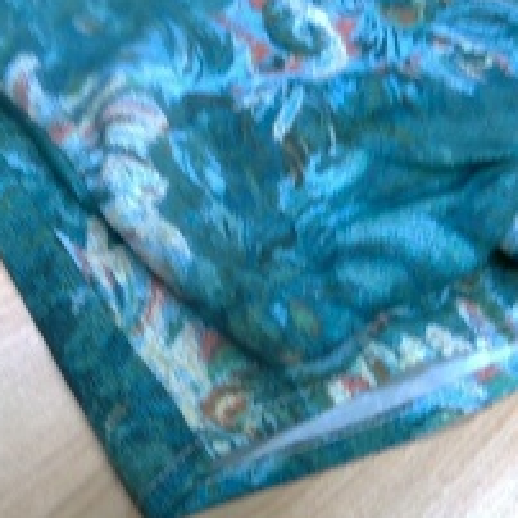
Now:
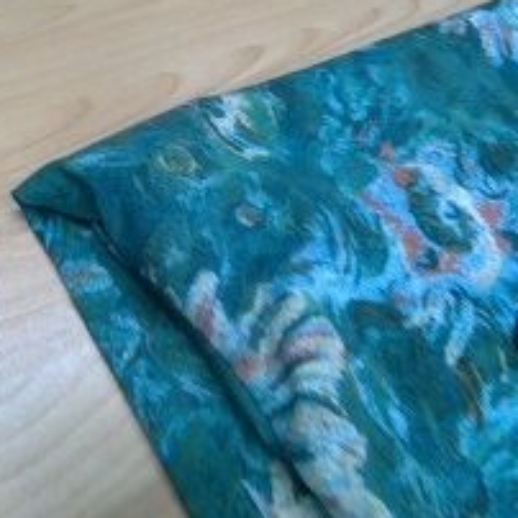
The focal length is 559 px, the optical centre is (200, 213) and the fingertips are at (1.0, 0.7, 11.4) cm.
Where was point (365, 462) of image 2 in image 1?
[163, 200]
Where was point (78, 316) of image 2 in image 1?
out of view
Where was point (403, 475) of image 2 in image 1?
[208, 216]
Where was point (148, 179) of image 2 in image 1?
out of view
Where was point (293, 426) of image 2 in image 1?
[99, 176]
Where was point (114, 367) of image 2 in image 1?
out of view
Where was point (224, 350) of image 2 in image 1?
[39, 119]
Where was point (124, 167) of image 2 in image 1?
out of view
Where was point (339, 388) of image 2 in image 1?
[150, 147]
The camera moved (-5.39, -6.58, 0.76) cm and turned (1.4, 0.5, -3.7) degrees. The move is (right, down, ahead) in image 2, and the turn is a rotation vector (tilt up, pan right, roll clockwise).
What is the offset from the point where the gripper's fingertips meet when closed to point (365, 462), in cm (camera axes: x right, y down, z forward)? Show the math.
Match in image 1: (163, 200)
Lens distortion: small
Corrected for the turn = (163, 200) rotated by (-1.4, -0.5, 3.7) degrees = (159, 211)
Disparity in y = 211 − 462 = -251 px
Pixels from centre = 211 − 213 = -2 px
Depth = (focal length × move down − pixels from centre × move ahead) / disparity = (559 × (-6.58) − (-2) × 0.76) / (-251) = (-3678.22 − (-1.52)) / (-251) = -3676.7 / (-251) = 14.6 cm
Right of the camera = (x − centre x) × depth / focal length = (365 − 200) × 14.6 / 559 = 4.3 cm
Down from the camera = (y − centre y) × depth / focal length = (462 − 213) × 14.6 / 559 = 6.5 cm
From the fingertips = (right, down, depth) − fingertips = (4.3, 6.5, 14.6) − (1.0, 0.7, 11.4) = (3.3, 5.8, 3.2) cm
Is that point where the fingertips would close? no
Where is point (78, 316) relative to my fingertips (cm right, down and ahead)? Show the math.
Match in image 1: out of view, so can't triangulate
Depth by eye ≈ 17.3 cm
Right of the camera = (x − centre x) × depth / focal length = (78 − 200) × 17.3 / 559 = -3.8 cm
Down from the camera = (y − centre y) × depth / focal length = (316 − 213) × 17.3 / 559 = 3.2 cm
From the fingertips = (right, down, depth) − fingertips = (-3.8, 3.2, 17.3) − (1.0, 0.7, 11.4) = (-4.8, 2.5, 5.9) cm
Is that point where the fingertips would close? no
